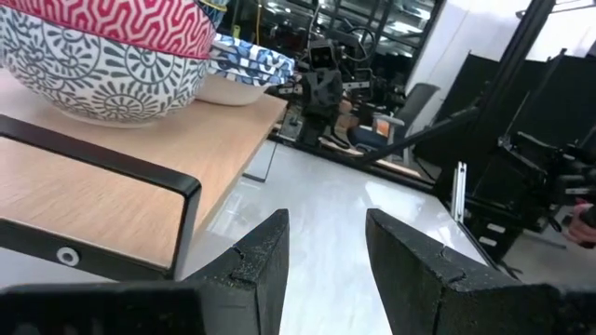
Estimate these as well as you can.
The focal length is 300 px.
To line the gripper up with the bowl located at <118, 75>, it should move 10.7 cm left and 4.9 cm up.
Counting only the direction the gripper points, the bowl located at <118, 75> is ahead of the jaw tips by 6.9 cm.
